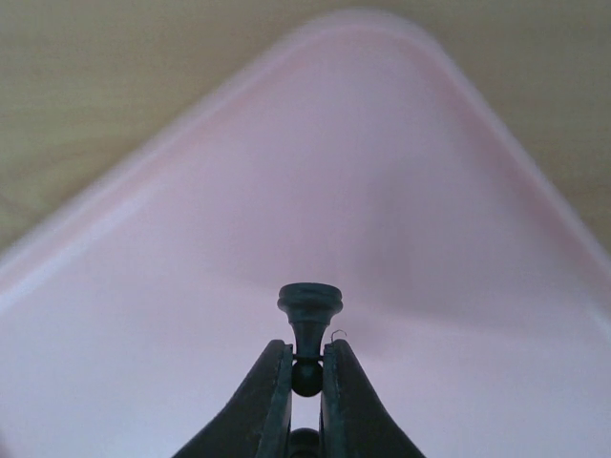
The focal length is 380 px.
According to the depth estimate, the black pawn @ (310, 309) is 3.5 inches from the camera.
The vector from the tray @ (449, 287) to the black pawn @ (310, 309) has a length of 2.2 inches.
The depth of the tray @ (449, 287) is 4.8 inches.
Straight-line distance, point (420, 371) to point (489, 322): 1.1 inches.
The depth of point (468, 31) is 5.1 inches.
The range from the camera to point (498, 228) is 4.8 inches.
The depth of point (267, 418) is 2.2 inches.
